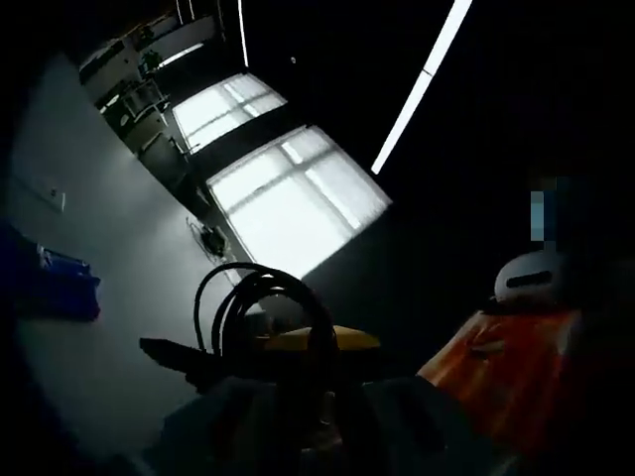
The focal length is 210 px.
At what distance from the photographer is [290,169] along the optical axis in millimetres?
2676

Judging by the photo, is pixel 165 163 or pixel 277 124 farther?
pixel 277 124

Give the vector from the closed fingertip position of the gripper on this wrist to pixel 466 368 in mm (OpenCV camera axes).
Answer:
(136, 74, 7)

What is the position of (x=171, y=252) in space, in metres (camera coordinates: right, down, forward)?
(-0.595, 0.066, 0.658)

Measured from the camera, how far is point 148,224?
0.56 metres

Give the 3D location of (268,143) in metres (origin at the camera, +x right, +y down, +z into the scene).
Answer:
(-0.796, -1.320, 2.731)

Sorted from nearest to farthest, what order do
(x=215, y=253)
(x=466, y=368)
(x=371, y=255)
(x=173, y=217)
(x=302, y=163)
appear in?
(x=466, y=368) < (x=173, y=217) < (x=215, y=253) < (x=371, y=255) < (x=302, y=163)

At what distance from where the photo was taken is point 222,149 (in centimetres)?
261.9

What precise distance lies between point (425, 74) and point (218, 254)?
2070 mm

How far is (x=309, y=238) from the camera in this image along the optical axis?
2417 millimetres

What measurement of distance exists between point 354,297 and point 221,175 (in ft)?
7.50

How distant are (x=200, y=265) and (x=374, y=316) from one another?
5.795ft

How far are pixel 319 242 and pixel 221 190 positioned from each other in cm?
146.5

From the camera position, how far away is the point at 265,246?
2.35 m

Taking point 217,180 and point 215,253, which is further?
point 217,180

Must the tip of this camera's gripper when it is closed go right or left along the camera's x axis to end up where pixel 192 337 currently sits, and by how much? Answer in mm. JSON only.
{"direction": "left", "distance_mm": 360}

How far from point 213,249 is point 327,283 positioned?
1.21 m

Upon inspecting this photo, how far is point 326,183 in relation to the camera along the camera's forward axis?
2.65 metres

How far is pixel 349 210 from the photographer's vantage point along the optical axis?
2.56 meters

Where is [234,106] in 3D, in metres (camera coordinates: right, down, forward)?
(-1.585, -2.286, 2.966)

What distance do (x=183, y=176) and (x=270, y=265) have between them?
1.36m

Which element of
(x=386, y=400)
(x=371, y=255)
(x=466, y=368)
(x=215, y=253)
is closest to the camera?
(x=386, y=400)

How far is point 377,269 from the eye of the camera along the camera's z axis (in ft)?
7.35

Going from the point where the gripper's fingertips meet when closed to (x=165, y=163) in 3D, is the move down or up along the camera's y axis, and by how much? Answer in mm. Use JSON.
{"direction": "up", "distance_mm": 532}

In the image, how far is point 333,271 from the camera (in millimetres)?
2197

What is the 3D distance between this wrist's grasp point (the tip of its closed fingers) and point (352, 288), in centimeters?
211.4

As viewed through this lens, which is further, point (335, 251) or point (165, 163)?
point (335, 251)
